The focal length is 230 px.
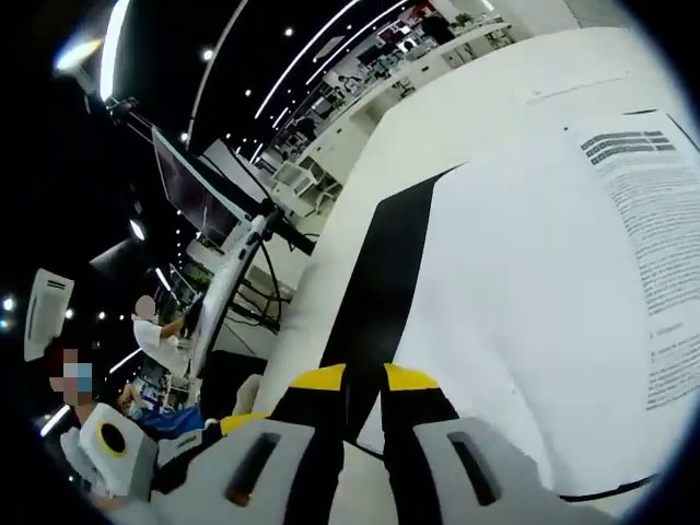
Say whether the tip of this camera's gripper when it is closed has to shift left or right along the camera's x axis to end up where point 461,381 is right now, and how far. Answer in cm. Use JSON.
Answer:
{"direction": "right", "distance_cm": 6.2}

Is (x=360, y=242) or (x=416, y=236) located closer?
(x=416, y=236)

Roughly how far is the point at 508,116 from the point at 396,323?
0.32 metres

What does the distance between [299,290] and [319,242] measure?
0.369 feet

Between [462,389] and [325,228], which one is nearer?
[462,389]

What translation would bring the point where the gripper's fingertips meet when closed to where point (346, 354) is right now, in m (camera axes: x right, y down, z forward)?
(-0.017, 0.027, 0.100)

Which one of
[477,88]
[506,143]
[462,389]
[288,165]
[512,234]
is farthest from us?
[288,165]

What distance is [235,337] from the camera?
1341mm

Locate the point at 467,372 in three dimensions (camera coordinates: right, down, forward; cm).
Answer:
(7.0, 6.7, 12.6)

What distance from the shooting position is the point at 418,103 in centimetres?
56.2

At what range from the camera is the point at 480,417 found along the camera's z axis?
0.333ft

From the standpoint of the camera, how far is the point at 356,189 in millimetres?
481

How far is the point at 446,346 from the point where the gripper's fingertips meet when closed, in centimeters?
6.4

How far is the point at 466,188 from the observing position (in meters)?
0.22

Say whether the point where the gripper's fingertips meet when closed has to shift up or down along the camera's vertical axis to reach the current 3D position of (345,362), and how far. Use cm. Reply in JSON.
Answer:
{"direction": "down", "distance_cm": 3.4}

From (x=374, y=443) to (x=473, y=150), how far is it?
13.33 inches

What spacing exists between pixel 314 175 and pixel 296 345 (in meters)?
2.86

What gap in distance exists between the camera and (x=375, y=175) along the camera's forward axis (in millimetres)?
445

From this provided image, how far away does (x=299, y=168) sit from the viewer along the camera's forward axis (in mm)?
2742

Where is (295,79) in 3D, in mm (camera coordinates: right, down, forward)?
(-1525, -4568, 4028)

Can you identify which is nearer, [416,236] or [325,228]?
[416,236]

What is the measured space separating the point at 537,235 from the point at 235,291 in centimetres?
35.9

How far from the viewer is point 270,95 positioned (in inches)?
156.85

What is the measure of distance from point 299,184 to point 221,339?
91.10 inches

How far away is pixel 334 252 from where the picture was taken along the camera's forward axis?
1.259 ft

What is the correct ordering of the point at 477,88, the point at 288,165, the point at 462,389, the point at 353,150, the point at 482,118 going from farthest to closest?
the point at 288,165
the point at 353,150
the point at 477,88
the point at 482,118
the point at 462,389

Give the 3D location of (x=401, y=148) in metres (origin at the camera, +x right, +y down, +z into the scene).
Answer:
(0.090, -0.252, 0.432)
